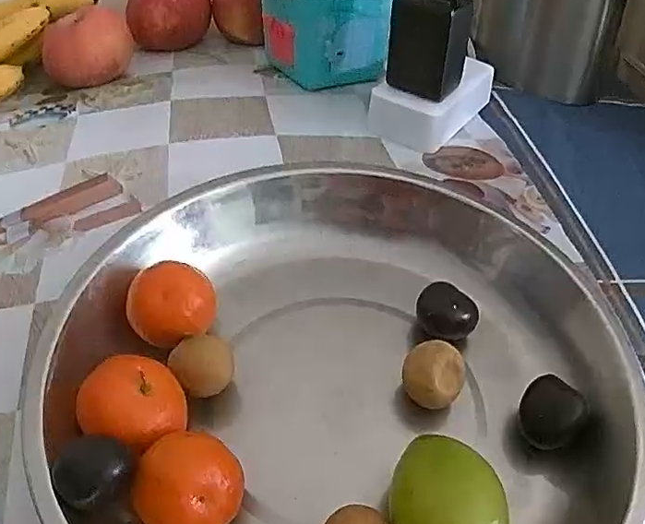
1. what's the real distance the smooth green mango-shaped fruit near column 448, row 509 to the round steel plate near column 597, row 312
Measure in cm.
distance from the smooth green mango-shaped fruit near column 448, row 509 to the round steel plate near column 597, row 312 is roughly 11.9 cm
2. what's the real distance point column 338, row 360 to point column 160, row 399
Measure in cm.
distance from point column 338, row 360 to point column 160, row 399 is roughly 8.2 cm
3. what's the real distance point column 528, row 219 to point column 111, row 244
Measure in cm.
distance from point column 528, row 219 to point column 111, row 244 is roughly 22.6 cm
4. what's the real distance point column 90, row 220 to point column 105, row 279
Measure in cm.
distance from point column 90, row 220 to point column 105, row 279 is roughly 8.5 cm
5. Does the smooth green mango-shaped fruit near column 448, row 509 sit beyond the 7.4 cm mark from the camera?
yep
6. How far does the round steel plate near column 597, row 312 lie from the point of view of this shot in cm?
The round steel plate near column 597, row 312 lies at roughly 22.4 cm from the camera.
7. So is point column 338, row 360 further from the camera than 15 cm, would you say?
yep
